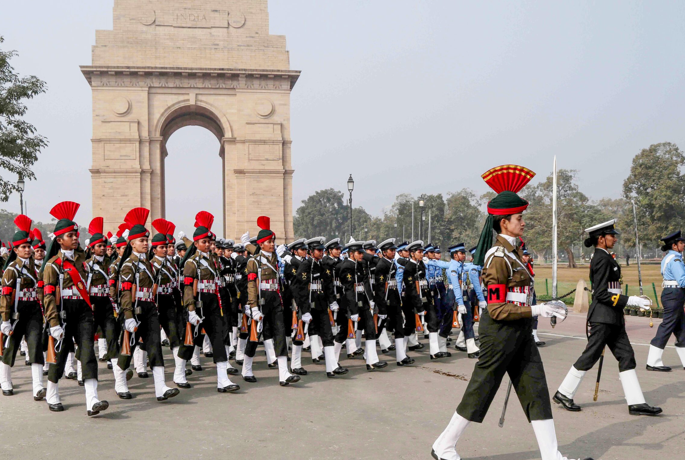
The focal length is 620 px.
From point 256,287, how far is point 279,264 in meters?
3.74

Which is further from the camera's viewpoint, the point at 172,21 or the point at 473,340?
the point at 172,21

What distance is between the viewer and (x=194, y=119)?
4079cm

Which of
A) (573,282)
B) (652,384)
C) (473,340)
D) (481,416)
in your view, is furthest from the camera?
(573,282)

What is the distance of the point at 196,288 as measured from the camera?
8448 mm

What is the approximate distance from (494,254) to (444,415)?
2490 mm

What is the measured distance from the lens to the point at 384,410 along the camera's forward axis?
6.97m

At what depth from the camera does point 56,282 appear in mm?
7086

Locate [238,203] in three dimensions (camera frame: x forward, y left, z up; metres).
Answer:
(36.73, 6.11, 1.58)

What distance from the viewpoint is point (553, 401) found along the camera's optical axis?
23.6ft

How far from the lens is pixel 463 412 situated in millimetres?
4899

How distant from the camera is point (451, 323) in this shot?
36.7 feet

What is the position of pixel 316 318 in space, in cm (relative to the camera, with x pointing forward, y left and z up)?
(969, 40, -138)

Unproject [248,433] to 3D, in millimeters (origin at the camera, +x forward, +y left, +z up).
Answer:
(6103, 921, -2002)

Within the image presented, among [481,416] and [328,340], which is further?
[328,340]

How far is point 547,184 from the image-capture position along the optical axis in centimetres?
7222

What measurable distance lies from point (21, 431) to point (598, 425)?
584 centimetres

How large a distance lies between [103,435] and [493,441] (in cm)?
377

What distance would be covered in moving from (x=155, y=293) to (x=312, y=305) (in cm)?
254

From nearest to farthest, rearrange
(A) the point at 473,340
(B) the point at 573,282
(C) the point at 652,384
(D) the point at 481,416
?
(D) the point at 481,416 → (C) the point at 652,384 → (A) the point at 473,340 → (B) the point at 573,282

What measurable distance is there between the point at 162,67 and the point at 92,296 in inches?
1186

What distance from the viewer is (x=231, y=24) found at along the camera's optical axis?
119ft
